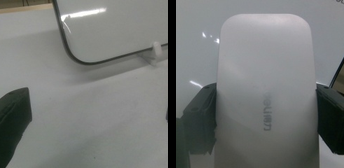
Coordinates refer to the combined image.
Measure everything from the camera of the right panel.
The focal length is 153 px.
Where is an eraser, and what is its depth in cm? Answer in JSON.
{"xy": [265, 92], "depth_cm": 8.6}
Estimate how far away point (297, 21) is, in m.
0.098
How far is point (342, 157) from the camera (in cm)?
30.1
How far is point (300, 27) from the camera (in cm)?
9.6
